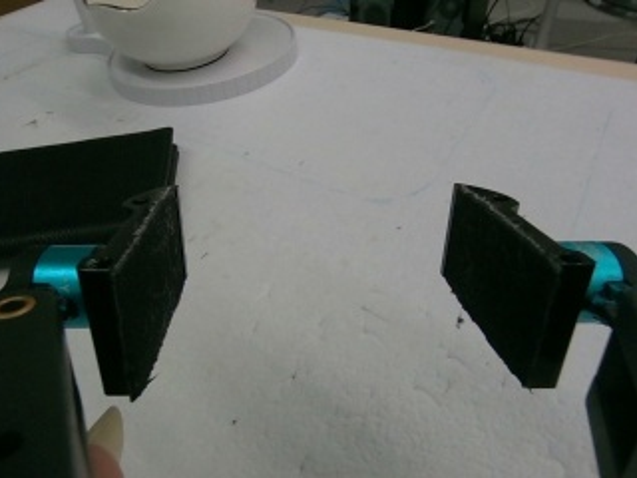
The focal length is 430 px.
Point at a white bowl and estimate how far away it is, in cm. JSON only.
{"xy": [174, 34], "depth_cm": 30.9}
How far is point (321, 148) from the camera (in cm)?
27.5
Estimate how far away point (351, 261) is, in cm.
20.6
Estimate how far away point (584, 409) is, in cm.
14.7
